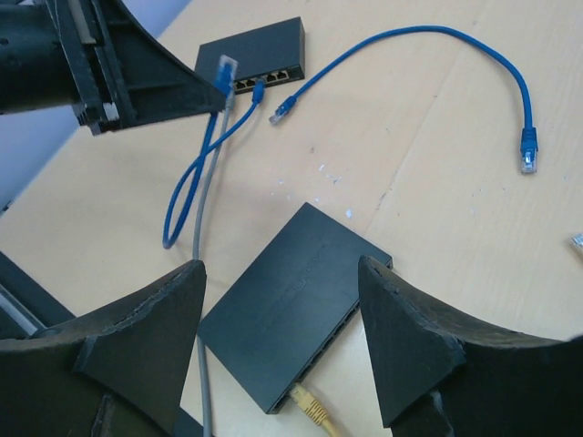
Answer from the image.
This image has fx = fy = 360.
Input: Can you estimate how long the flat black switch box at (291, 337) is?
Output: Measured end to end, the flat black switch box at (291, 337) is approximately 6.1 inches.
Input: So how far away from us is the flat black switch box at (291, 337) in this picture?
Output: The camera sees the flat black switch box at (291, 337) at a depth of 11.4 inches.
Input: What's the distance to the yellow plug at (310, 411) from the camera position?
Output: The distance from the camera to the yellow plug at (310, 411) is 10.5 inches.
